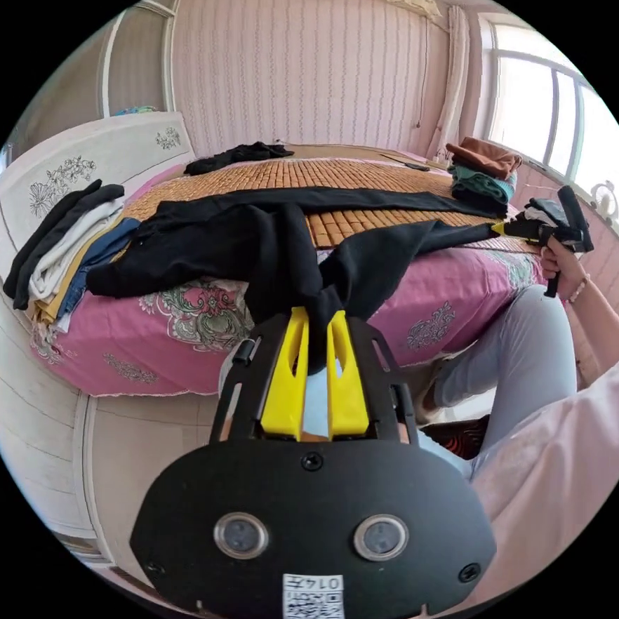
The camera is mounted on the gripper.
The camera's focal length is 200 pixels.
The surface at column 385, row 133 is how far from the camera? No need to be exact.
186cm.

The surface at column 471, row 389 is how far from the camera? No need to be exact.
53cm.

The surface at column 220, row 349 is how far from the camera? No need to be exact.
36cm.

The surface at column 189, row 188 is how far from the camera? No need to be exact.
82cm.

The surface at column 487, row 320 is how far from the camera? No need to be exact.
48cm.

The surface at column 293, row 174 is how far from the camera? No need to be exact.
81cm.

